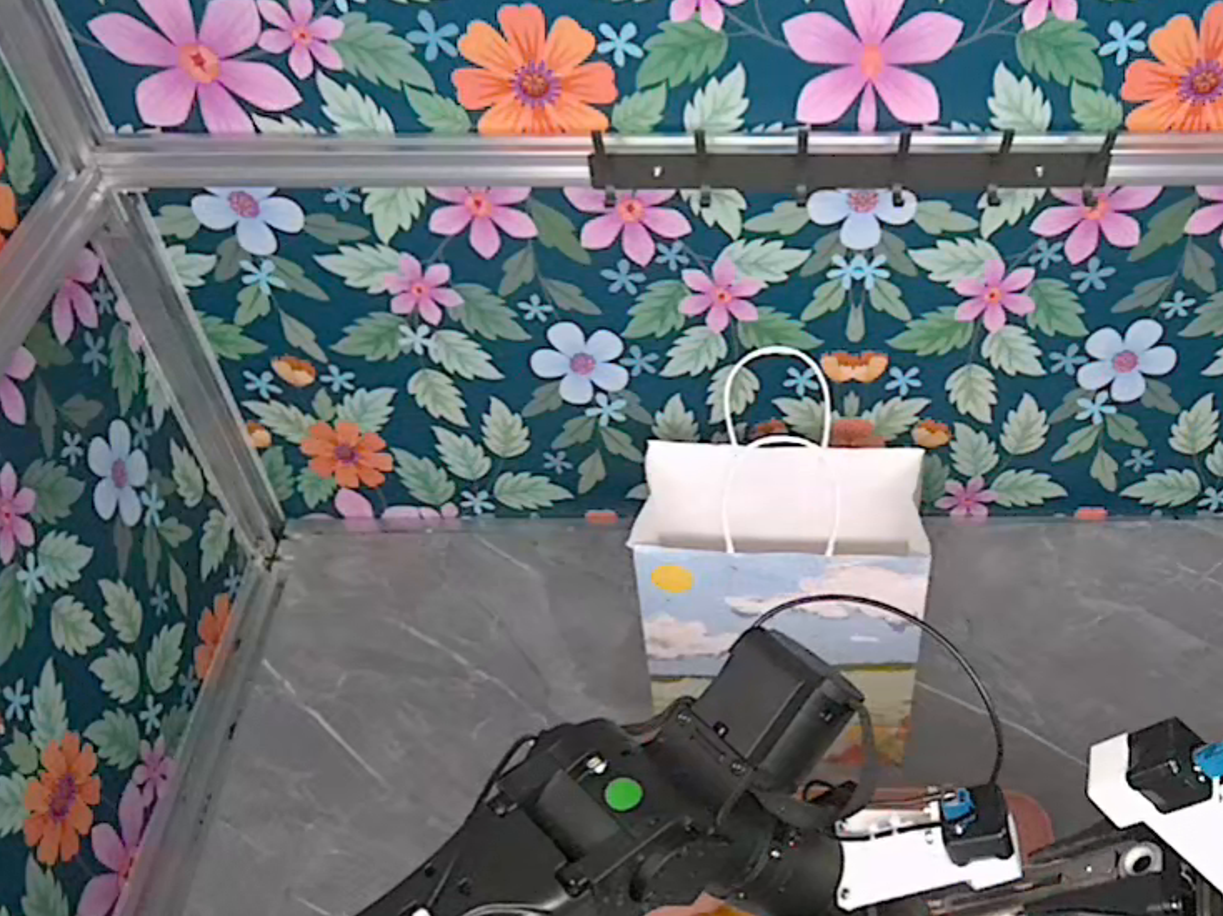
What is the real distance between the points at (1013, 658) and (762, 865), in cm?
59.1
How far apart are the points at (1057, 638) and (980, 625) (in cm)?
7.2
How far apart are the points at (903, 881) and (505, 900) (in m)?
0.214
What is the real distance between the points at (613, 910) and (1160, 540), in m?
0.877
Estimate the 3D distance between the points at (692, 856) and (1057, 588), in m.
0.747
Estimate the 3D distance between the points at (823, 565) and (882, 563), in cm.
4.1
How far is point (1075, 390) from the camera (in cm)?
115.0
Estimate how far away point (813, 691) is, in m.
0.557
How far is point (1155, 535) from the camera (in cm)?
124.1
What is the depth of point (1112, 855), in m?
0.616
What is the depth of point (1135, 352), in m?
1.117
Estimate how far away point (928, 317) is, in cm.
108.5
